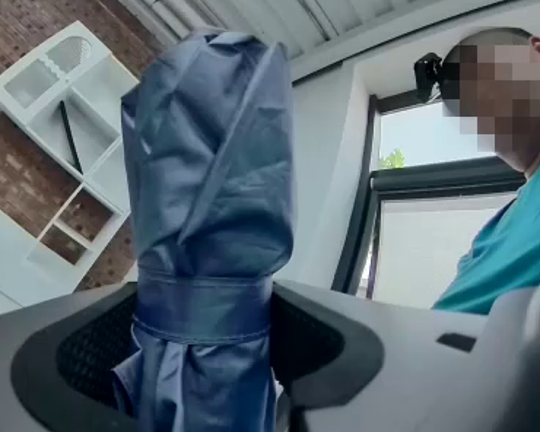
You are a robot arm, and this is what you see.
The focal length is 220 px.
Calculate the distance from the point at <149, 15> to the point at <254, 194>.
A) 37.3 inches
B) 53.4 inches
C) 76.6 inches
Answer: C) 76.6 inches
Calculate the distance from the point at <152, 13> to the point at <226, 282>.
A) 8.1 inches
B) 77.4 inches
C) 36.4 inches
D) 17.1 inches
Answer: B) 77.4 inches
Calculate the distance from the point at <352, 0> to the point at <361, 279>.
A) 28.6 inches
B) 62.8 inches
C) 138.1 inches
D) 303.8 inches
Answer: B) 62.8 inches
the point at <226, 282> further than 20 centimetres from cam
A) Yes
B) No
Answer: B) No
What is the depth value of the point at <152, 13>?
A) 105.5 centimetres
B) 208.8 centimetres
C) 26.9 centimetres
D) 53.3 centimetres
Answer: A) 105.5 centimetres
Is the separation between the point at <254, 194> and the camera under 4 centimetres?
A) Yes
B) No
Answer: B) No
